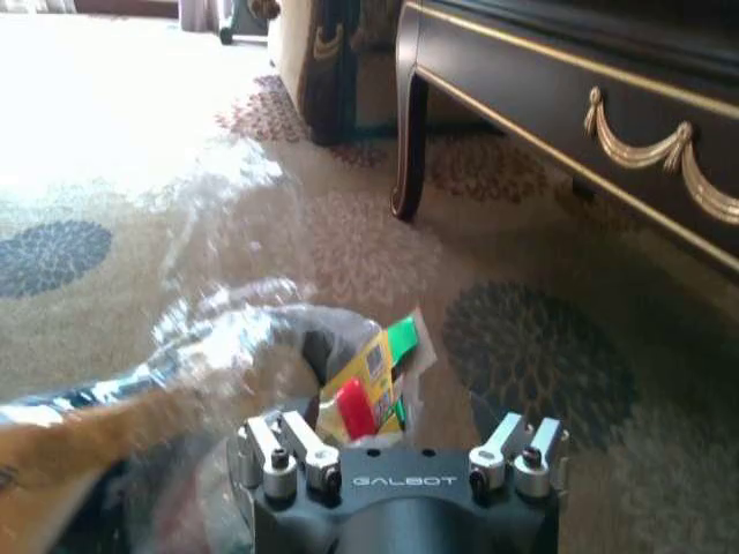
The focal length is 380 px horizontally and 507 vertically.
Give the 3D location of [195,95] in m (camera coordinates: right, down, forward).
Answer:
(-0.810, -0.644, 1.710)

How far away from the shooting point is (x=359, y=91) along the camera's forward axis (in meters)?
1.377

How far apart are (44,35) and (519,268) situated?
296.4 centimetres

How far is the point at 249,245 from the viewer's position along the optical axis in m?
0.914

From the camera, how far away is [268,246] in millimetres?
914

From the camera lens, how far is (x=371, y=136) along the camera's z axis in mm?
1487

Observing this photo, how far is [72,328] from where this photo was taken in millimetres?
677

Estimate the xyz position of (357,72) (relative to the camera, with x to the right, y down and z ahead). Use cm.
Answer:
(-5.6, -56.6, 134.1)

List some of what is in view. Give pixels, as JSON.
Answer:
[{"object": "green-yellow wrapper", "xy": [375, 365]}]

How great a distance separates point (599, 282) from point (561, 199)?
39.6 centimetres

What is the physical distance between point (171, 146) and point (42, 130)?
441 millimetres

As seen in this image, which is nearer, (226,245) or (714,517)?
(714,517)

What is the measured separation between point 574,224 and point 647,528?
77.2 centimetres

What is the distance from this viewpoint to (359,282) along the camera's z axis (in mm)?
844

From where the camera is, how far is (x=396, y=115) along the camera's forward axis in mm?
1469

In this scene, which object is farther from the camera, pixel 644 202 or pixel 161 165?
pixel 161 165

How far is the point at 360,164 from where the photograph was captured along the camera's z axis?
131.4 cm
